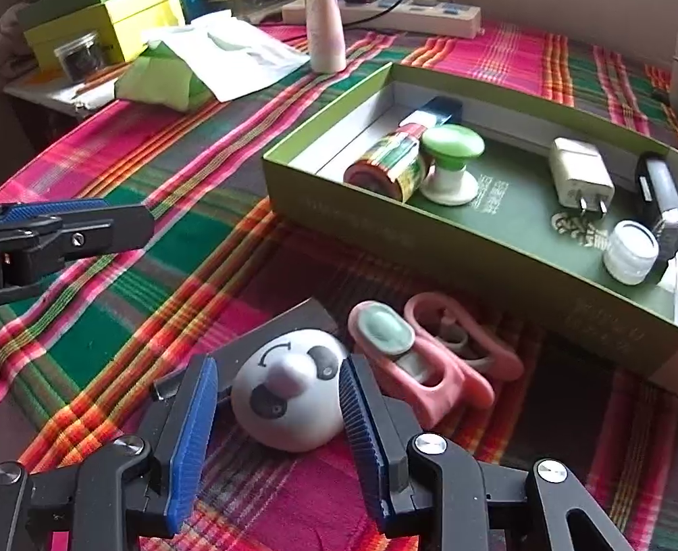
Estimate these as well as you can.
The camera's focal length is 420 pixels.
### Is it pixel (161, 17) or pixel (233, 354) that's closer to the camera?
pixel (233, 354)

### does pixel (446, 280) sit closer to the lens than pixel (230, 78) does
yes

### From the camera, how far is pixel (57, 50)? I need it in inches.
roughly 16.2 inches

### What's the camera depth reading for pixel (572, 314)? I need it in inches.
roughly 5.7 inches

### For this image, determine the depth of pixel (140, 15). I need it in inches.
roughly 18.3 inches

